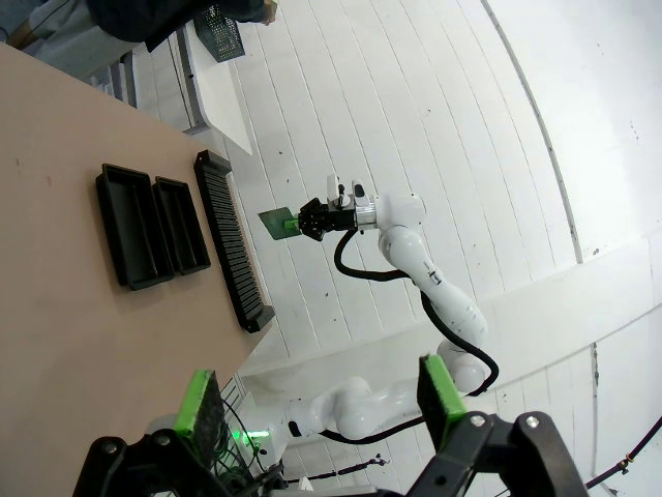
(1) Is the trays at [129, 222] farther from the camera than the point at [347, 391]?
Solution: no
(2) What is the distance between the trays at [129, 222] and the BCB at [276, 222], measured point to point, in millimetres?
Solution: about 445 millimetres
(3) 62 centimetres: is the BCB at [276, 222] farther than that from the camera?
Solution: yes
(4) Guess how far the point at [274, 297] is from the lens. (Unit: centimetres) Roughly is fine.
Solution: about 212 centimetres
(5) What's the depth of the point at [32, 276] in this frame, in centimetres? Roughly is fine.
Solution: about 31 centimetres
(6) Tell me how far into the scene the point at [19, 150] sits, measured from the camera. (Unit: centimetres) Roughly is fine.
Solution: about 32 centimetres
